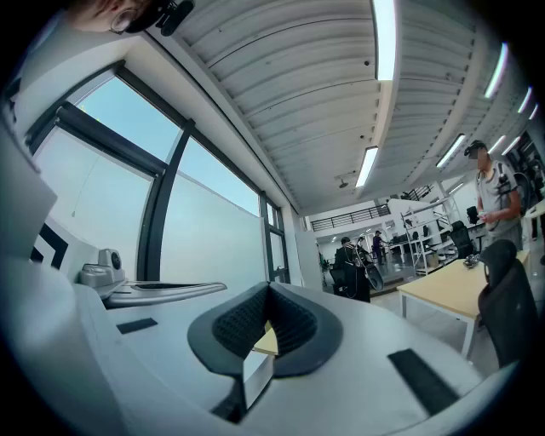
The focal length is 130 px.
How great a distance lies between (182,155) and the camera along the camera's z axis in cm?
97.6

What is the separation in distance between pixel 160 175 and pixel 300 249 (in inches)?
105.59

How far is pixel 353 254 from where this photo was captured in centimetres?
204.7

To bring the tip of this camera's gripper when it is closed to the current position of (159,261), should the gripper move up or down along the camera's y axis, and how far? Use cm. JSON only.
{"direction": "down", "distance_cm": 20.4}

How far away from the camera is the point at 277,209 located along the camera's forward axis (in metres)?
3.219

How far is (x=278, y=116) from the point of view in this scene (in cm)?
134.0

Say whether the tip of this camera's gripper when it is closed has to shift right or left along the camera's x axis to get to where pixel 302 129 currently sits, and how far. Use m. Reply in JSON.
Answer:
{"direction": "right", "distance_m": 0.463}

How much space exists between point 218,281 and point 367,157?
8.240ft

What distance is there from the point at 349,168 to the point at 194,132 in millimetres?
2766

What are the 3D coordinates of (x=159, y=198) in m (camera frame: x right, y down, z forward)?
(-0.687, -0.114, 0.659)

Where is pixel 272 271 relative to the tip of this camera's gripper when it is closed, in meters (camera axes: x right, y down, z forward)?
(0.050, 0.809, 1.849)

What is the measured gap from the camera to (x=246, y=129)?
1336 millimetres

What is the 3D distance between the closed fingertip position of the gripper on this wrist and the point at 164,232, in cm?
94.7

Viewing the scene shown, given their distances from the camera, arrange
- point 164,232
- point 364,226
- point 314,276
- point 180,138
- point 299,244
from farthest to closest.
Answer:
point 364,226 → point 299,244 → point 314,276 → point 180,138 → point 164,232

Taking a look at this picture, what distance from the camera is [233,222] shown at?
151.5cm

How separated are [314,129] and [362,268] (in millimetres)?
2363

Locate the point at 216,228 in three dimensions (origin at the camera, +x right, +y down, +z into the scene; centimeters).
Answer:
(-52.8, 11.6, 123.5)

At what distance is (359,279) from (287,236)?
5.650 feet

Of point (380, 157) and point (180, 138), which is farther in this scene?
point (380, 157)

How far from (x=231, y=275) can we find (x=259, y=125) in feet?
5.975

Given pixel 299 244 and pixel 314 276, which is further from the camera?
pixel 299 244

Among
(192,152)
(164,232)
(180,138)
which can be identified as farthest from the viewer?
(192,152)

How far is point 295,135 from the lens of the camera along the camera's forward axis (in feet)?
5.359

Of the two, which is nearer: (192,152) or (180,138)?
(180,138)

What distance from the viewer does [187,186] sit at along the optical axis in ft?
3.278

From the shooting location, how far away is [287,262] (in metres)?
2.737

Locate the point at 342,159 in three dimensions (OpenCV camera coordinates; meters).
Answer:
(1.377, -1.079, 2.108)
